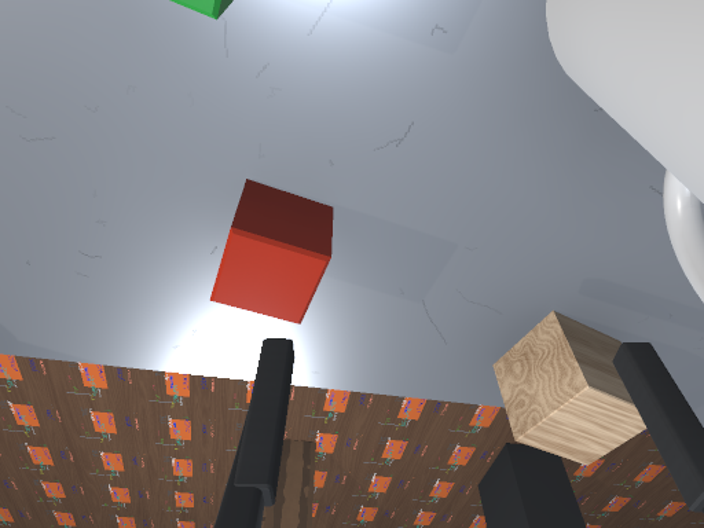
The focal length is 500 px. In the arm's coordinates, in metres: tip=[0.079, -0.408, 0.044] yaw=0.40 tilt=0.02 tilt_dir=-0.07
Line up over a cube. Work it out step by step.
Cube: pixel (274, 253)
Spot straight below the gripper: (420, 196)
Gap right in the image ≈ -0.051 m
Gap up in the image ≈ -0.001 m
Image right, in the arm's axes = (cos(yaw), sin(yaw)) = (cos(0.40), sin(0.40)) = (0.921, 0.389)
Image up, in the arm's axes = (-sin(yaw), cos(yaw)) = (-0.389, 0.921)
Move = gap right × image right + gap up × image up = -0.051 × (0.921, 0.389) + (-0.001) × (-0.389, 0.921) = (-0.047, -0.021) m
Target = tip + move = (0.079, -0.408) + (-0.047, -0.021) = (0.032, -0.429) m
Distance to move = √((-0.047)² + (-0.021)²) = 0.051 m
Lined up to begin with (within 0.02 m)? 0.051 ≥ 0.02, so no
